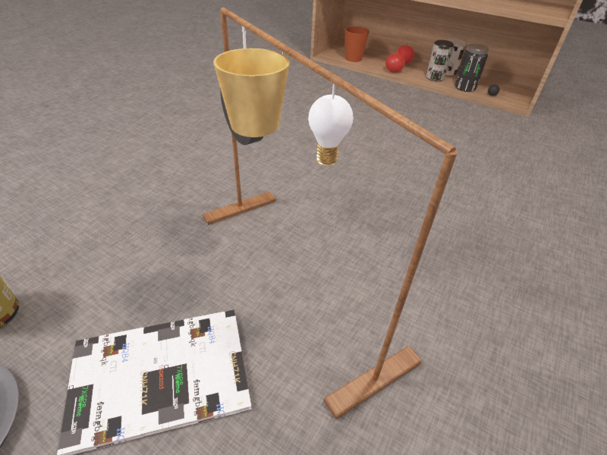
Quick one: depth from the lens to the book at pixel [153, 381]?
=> 55.7 centimetres.
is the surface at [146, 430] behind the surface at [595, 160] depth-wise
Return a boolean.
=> False
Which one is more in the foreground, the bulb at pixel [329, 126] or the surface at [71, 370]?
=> The bulb at pixel [329, 126].
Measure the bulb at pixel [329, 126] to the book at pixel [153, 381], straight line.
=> 42.5 centimetres.
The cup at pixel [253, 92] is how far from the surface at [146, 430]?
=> 44.4 centimetres.
